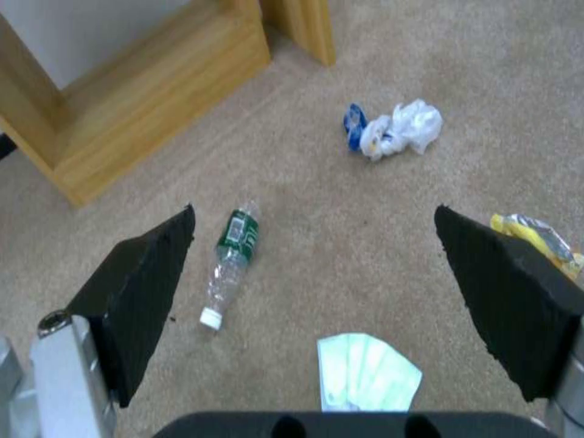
From the image, the width of the small bottle is estimated at 4.4cm.
Of the face mask and the white-blue wad, the more remote from the camera is the white-blue wad.
